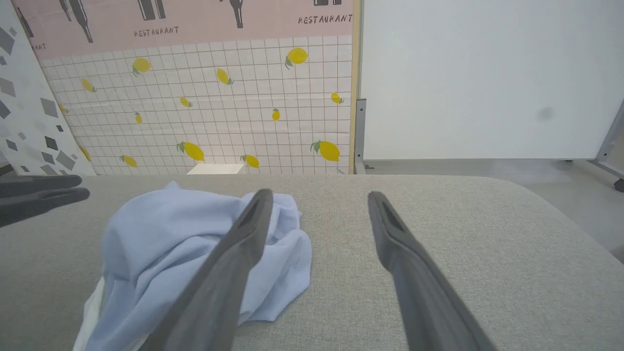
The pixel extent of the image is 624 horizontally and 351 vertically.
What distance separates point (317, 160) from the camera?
3.344ft

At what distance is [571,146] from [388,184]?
1220 mm

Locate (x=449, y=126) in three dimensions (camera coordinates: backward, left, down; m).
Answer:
(-1.080, -0.610, -0.211)

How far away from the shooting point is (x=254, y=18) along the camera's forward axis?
0.784 metres

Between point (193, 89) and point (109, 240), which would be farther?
point (193, 89)

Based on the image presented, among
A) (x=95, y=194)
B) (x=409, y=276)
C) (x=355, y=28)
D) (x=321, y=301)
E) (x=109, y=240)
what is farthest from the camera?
(x=355, y=28)

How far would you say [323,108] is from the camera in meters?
0.910

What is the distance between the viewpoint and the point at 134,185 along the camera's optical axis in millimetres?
481

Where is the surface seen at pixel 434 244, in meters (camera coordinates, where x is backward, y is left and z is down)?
(-0.308, -0.155, 0.091)

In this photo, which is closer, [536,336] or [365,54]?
[536,336]

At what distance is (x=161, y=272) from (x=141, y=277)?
1.8cm

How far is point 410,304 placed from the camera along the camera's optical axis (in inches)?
2.69

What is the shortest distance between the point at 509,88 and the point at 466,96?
169mm

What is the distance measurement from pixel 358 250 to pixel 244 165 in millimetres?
850

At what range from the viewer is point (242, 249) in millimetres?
80

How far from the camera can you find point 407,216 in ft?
1.181

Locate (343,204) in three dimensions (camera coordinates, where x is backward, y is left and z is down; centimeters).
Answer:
(-39.0, -4.9, 5.1)

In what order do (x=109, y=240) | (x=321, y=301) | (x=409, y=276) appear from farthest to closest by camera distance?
1. (x=321, y=301)
2. (x=109, y=240)
3. (x=409, y=276)

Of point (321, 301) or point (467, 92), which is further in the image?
point (467, 92)

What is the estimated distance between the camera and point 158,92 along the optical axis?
3.050 ft

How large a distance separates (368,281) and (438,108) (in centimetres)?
100.5

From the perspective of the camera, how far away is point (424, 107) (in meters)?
1.047

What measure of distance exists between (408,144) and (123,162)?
1346 millimetres
